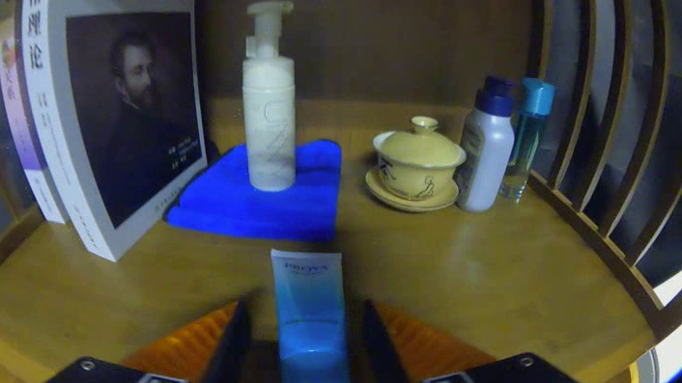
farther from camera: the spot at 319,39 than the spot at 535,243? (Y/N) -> Y
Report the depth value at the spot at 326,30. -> 29.0 cm, roughly.
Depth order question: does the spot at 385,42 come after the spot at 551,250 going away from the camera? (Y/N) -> Y
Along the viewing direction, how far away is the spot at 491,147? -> It's about 24.2 cm away.
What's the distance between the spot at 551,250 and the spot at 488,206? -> About 8.0 cm, straight-line.
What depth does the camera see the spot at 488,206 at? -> 27.7 cm, roughly.
